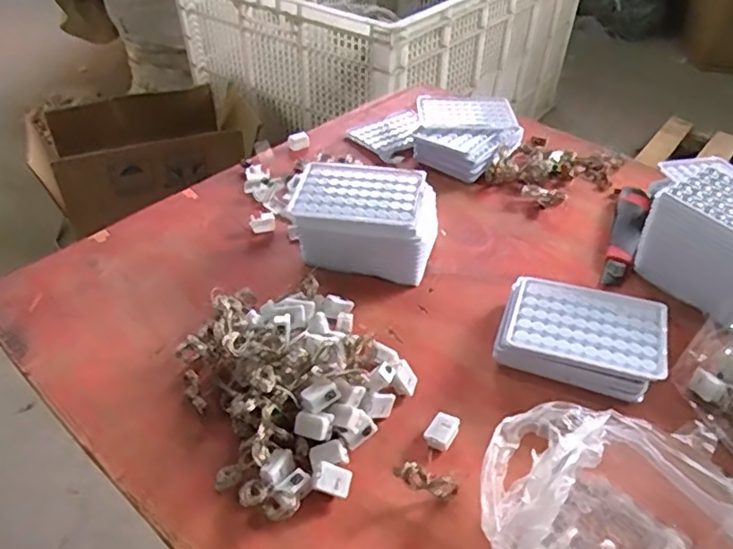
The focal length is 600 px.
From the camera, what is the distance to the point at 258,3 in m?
1.32

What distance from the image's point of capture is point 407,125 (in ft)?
2.83

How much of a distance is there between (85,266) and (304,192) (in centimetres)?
23.7

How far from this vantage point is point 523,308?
21.20 inches

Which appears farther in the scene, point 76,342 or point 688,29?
point 688,29

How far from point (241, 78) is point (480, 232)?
39.95 inches

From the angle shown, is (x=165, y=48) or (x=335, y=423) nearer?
(x=335, y=423)

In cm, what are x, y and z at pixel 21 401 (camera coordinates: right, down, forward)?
(-62.9, 23.1, 111.8)

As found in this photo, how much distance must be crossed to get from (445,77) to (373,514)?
1137 mm

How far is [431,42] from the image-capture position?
1.25 m

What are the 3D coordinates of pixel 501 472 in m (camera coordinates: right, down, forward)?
(0.095, 0.140, 0.417)

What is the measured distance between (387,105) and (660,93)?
1563 mm

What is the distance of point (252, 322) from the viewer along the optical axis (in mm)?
541

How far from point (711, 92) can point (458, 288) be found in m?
1.98

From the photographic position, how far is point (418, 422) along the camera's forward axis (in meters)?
0.49

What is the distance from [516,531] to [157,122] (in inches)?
52.57

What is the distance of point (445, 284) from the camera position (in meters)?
0.62

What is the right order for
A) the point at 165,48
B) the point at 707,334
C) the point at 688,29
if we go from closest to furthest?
the point at 707,334
the point at 165,48
the point at 688,29

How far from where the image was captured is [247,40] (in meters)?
1.41

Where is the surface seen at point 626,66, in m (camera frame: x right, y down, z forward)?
(1.007, -0.805, 2.270)

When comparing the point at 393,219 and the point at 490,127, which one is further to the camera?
the point at 490,127

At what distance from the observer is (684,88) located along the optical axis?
211.6cm

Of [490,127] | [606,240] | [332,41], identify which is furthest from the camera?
[332,41]
